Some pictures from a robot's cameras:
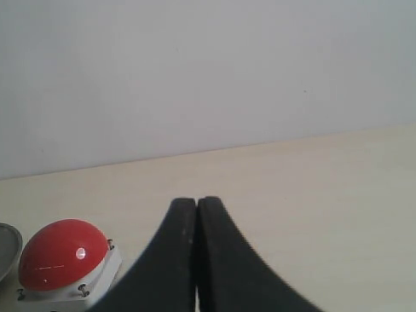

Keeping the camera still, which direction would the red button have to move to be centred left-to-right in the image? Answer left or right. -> Right
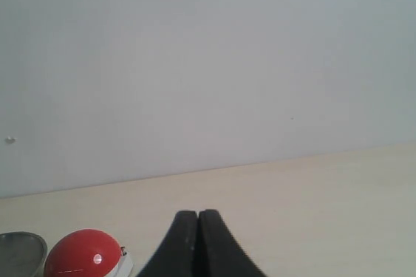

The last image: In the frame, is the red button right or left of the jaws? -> Left
